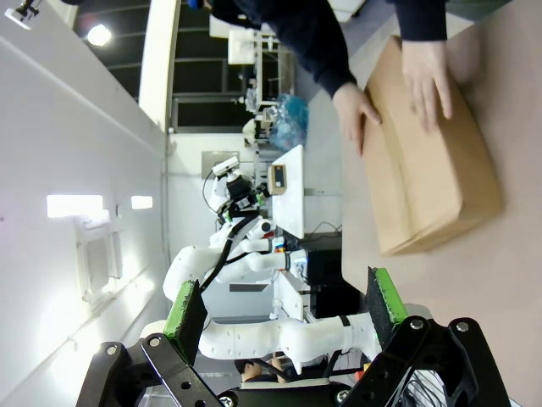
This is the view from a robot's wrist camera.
Need depth of the box at (427,182) from the camera. (in m)

0.42 m

Depth check: is pixel (80,231) in front of pixel (165,222) from the camera's point of view?

yep

Compute the depth of pixel (40,43) in camera coordinates. (in m)

1.37 m

The box at (427,182) and pixel (463,236): distance, in m?

0.15 m

